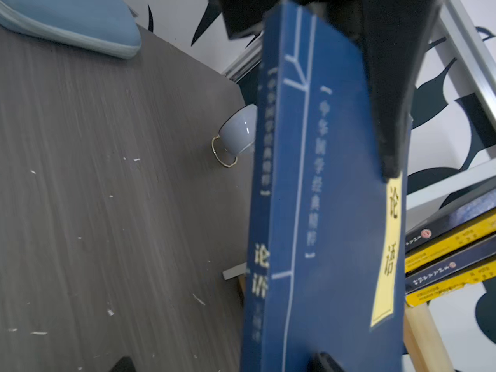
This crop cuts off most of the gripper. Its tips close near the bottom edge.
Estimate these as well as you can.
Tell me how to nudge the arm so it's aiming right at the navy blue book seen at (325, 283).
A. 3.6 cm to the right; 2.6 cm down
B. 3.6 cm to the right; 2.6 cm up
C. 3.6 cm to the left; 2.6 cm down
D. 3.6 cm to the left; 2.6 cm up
B
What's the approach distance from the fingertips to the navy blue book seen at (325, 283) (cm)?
1.1 cm
